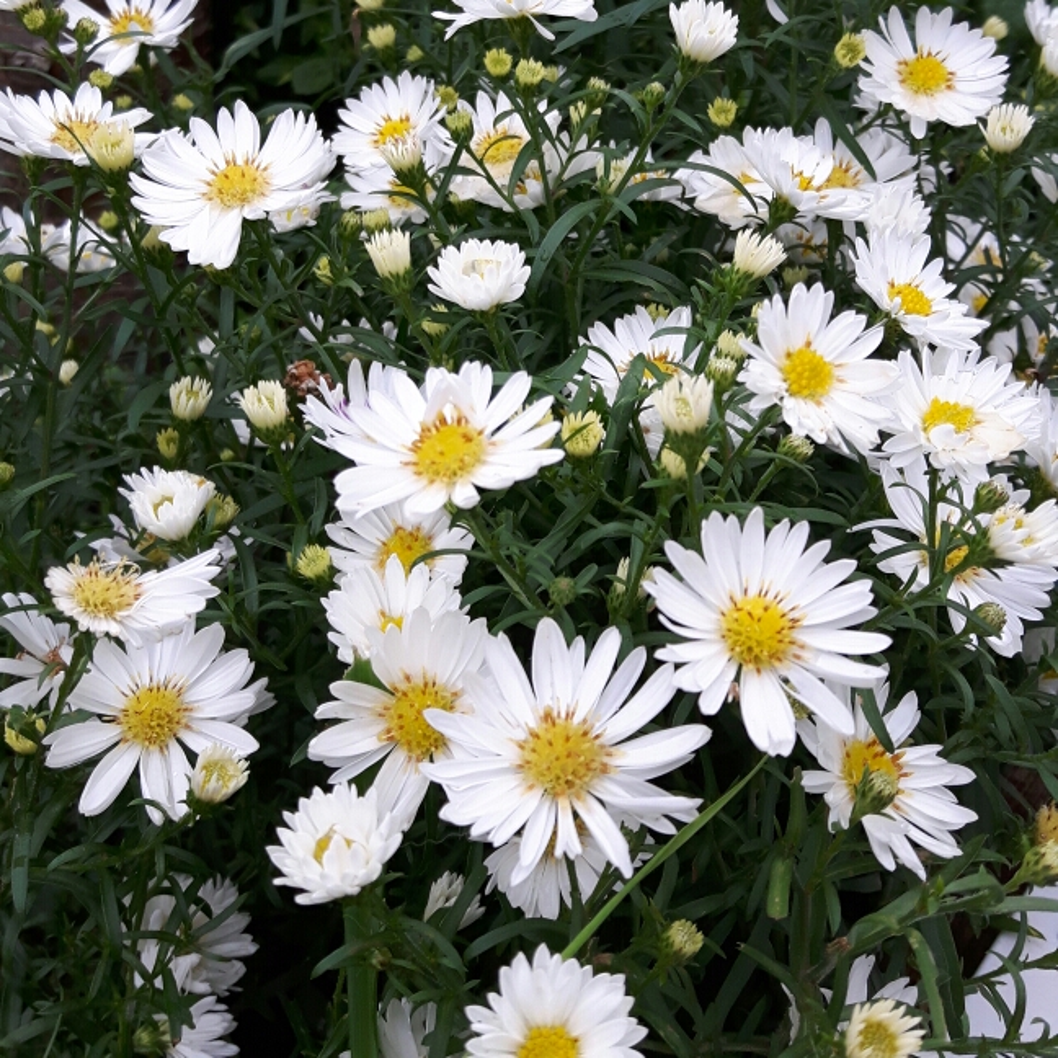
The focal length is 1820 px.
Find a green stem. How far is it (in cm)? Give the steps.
Pixel: (658, 861)
Endpoints: (562, 954), (766, 758)
Size in the image = √((766 − 562)² + (954 − 758)²) = 283 px
True size ≈ 3.5 cm
Distance = focal length × true size ÷ size in the image = 1820 × 3.5 ÷ 283 = 22.5 cm
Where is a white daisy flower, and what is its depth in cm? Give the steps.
Pixel: (564, 748)
Endpoints: (423, 768), (707, 729)
Size in the image = √((707 − 423)² + (768 − 729)²) = 287 px
True size ≈ 3.6 cm
Distance = focal length × true size ÷ size in the image = 1820 × 3.6 ÷ 287 = 22.8 cm
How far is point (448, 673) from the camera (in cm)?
23.6
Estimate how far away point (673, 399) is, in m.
0.227
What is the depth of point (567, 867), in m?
0.236
